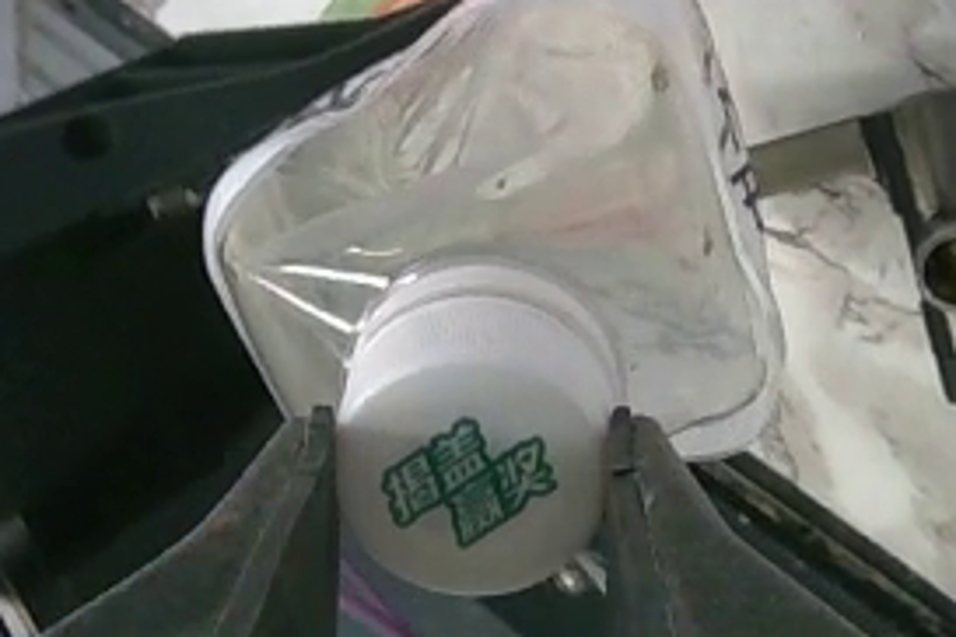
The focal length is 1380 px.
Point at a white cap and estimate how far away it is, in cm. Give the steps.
Pixel: (481, 376)
Endpoints: (442, 588), (511, 266)
Apparent size = √((511 − 442)² + (588 − 266)²) = 329 px
Physical size ≈ 3.6 cm
Distance = focal length × physical size / apparent size = 1380 × 3.6 / 329 = 15.1 cm
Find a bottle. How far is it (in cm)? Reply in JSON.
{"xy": [520, 292], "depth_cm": 15.1}
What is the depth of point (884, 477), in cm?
42.5
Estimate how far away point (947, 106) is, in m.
0.355
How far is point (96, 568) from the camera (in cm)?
23.6
